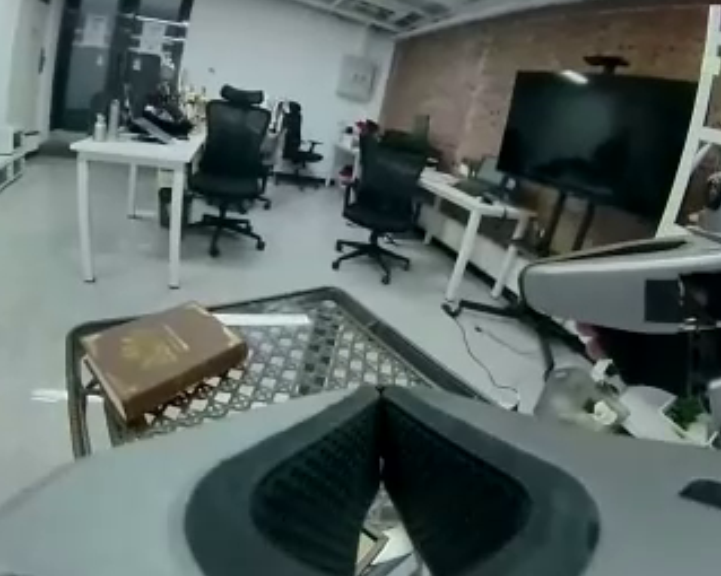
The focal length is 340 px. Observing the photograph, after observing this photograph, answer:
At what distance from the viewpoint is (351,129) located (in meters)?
4.540

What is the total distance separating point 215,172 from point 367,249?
4.414ft

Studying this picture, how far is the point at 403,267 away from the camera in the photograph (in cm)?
285.4

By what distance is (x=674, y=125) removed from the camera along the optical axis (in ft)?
3.648

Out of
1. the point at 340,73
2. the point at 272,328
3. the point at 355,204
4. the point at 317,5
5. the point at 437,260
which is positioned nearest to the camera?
the point at 272,328

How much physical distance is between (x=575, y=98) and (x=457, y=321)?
157.7 cm

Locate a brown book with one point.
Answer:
(161,358)

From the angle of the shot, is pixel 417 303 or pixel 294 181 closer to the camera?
pixel 417 303

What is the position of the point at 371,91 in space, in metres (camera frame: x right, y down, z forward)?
(0.156, -2.973, 4.623)

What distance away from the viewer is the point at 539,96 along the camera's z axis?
68.74 inches

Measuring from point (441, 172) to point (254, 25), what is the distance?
135.20 inches

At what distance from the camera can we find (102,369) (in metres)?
0.433

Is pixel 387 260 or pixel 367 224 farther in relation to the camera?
pixel 387 260

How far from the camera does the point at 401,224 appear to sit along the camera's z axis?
7.933 ft

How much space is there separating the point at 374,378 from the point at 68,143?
5.594m

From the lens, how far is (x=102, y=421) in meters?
0.420

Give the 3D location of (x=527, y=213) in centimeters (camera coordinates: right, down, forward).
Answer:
(124.8, -52.6, 233.7)

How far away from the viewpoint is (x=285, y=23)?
391.6cm

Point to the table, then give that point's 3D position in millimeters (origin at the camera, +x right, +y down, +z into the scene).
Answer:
[297, 333], at (-132, 96, 721)
